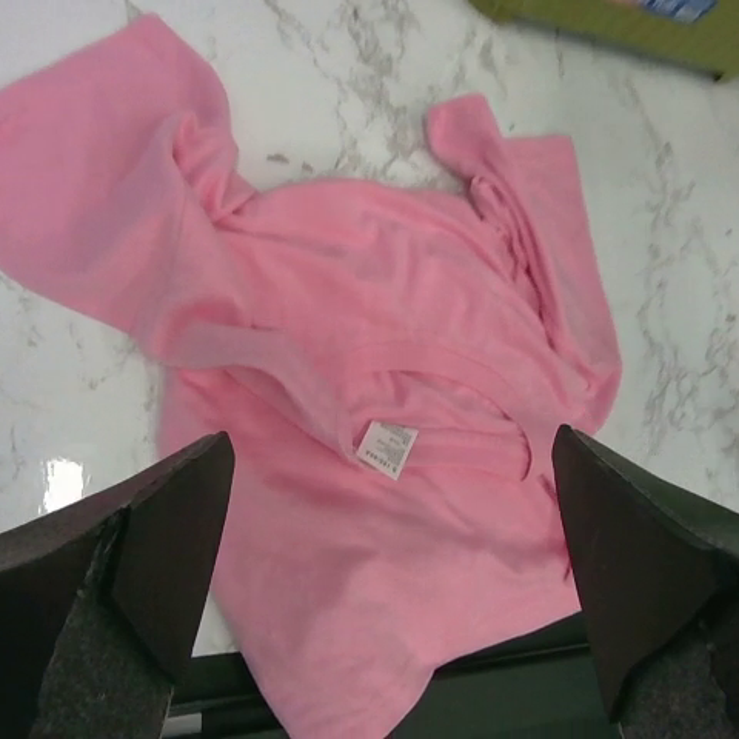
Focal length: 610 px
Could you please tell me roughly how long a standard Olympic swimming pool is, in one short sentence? A standard Olympic swimming pool is 50 metres long.
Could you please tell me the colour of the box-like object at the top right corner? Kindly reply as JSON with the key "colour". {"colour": "green"}
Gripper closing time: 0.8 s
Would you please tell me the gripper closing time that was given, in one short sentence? The gripper closing time is 0.8 s.
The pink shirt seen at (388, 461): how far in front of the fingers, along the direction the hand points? 11.8 cm
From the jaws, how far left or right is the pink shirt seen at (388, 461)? Left: 0.3 cm
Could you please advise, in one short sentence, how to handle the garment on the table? Grip the soft fabric gently and lift it slowly so that it doesn't snag or stretch.
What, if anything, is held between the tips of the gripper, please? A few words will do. Nothing; the jaws are open
